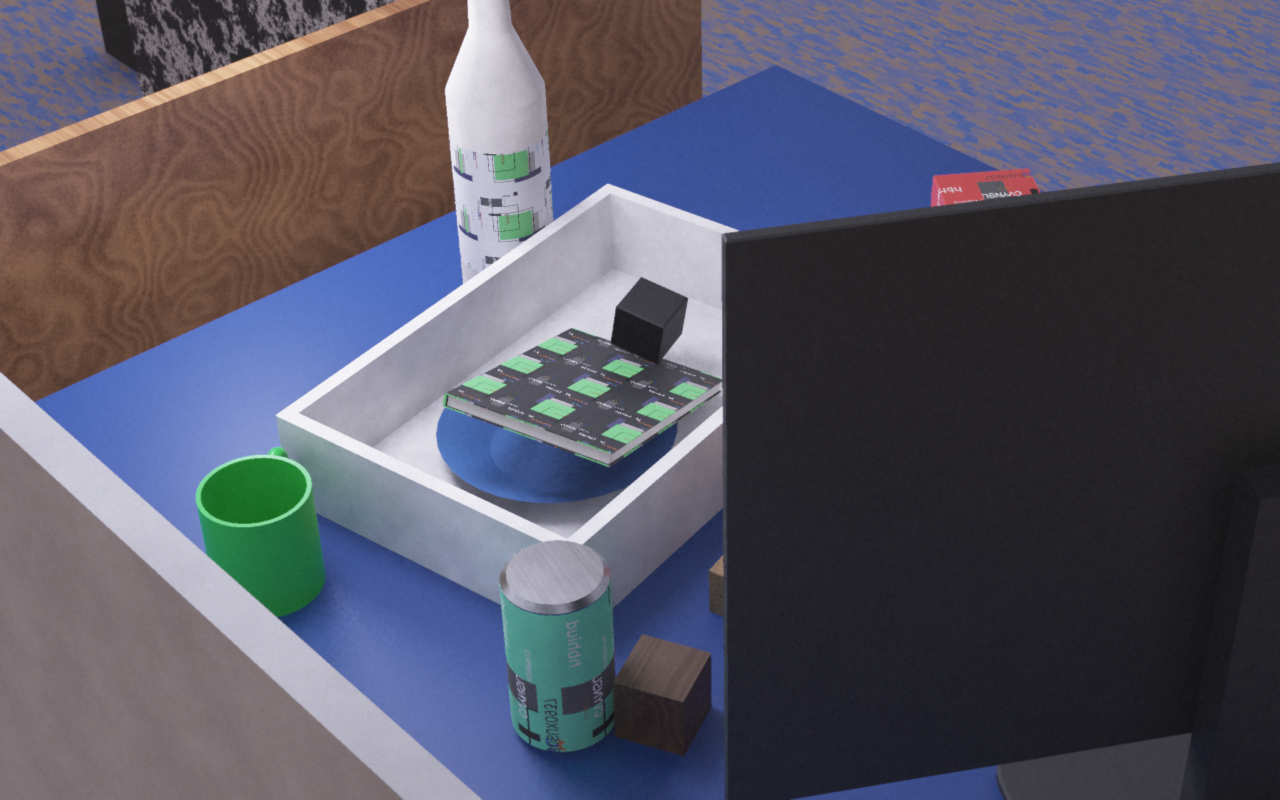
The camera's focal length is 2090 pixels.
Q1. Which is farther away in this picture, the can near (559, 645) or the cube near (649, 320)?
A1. The cube.

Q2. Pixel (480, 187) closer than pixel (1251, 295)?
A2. No.

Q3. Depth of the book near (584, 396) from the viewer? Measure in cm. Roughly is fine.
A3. 148 centimeters.

